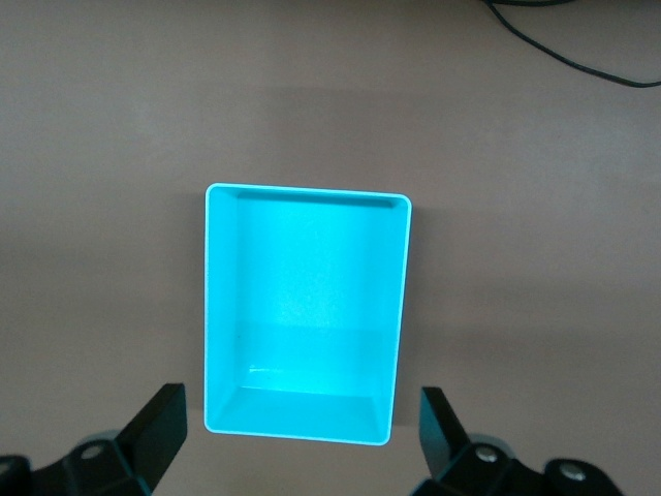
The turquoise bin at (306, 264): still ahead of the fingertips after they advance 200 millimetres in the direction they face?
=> yes
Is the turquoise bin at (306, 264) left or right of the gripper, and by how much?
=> 0.9 inches left
